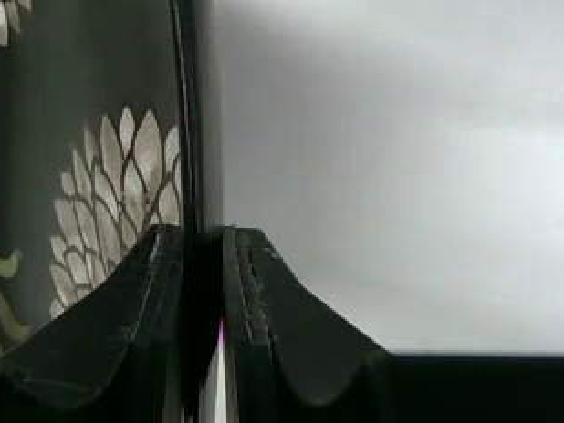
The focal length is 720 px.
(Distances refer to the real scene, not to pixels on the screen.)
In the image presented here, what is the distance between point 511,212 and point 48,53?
0.577ft

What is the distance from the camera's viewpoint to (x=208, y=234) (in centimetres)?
13.3

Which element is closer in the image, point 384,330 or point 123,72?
point 123,72

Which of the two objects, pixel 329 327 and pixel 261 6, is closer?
pixel 329 327

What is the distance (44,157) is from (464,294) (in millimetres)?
165

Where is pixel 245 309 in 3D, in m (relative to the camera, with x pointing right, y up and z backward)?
(-0.005, -0.013, -0.099)

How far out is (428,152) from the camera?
268mm

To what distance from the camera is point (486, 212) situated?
27.0 centimetres

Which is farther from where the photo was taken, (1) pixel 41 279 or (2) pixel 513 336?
(2) pixel 513 336

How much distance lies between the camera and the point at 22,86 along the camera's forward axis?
17.8 centimetres

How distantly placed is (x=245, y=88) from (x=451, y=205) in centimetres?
8.7

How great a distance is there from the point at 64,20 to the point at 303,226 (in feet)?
0.47

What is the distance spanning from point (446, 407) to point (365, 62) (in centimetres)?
24.0

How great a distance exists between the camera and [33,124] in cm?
18.1

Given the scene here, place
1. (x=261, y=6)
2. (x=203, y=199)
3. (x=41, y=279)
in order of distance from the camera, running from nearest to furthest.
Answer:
1. (x=203, y=199)
2. (x=41, y=279)
3. (x=261, y=6)

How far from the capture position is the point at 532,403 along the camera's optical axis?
1.34 inches

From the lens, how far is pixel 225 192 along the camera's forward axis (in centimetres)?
28.0

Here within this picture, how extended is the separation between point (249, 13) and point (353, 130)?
58mm

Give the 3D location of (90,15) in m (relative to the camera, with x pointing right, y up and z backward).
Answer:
(-0.042, 0.043, -0.150)

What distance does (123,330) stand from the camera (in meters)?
0.09

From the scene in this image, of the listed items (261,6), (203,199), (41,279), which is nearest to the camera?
(203,199)

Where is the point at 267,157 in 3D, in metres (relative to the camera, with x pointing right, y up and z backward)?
(-0.006, 0.021, -0.275)

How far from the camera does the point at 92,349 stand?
0.270 ft
